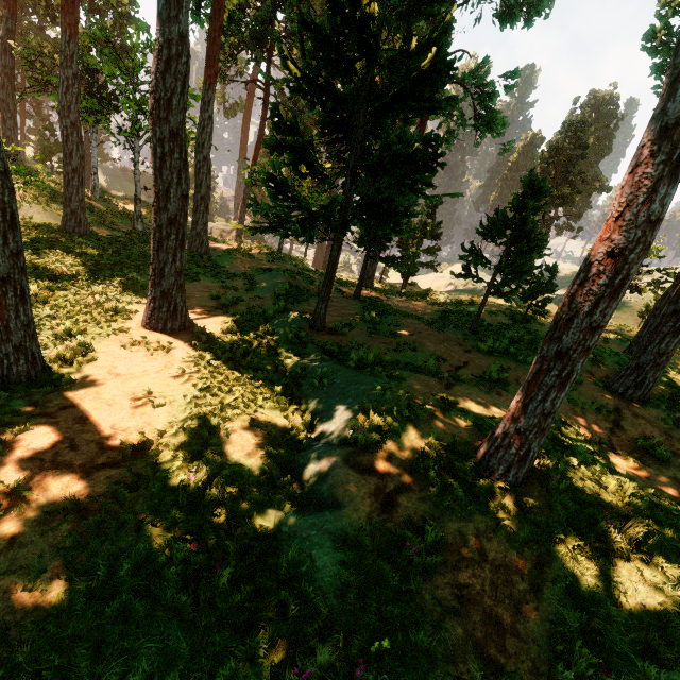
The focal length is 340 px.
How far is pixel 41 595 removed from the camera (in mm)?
3773

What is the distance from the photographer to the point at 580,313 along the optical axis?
4.68 metres

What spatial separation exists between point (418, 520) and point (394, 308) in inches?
528

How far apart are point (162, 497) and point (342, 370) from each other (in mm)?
4898

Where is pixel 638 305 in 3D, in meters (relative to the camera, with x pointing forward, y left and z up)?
(43.31, -37.97, 4.40)

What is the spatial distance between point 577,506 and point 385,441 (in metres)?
3.21

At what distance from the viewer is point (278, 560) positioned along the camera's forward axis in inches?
178

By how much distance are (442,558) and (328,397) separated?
14.3ft

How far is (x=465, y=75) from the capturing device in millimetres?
18594

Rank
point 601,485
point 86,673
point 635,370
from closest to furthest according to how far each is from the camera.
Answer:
point 86,673
point 601,485
point 635,370

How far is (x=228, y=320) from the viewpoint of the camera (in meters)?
12.1

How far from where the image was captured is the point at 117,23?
31172 mm

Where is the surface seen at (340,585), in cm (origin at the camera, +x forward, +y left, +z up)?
(423, -1, -306)

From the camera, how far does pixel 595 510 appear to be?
5406mm

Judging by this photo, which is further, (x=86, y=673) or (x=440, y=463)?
(x=440, y=463)

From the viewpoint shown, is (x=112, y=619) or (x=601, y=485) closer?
(x=112, y=619)

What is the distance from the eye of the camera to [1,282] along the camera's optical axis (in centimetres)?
637

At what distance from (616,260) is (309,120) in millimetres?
53775

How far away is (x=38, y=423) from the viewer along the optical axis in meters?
6.25

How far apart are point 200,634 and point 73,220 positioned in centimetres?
2219

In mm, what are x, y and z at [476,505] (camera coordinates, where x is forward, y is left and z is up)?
(5301, -2129, -2576)

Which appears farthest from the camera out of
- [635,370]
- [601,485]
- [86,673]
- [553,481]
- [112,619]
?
[635,370]

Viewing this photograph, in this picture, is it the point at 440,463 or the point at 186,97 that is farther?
the point at 186,97
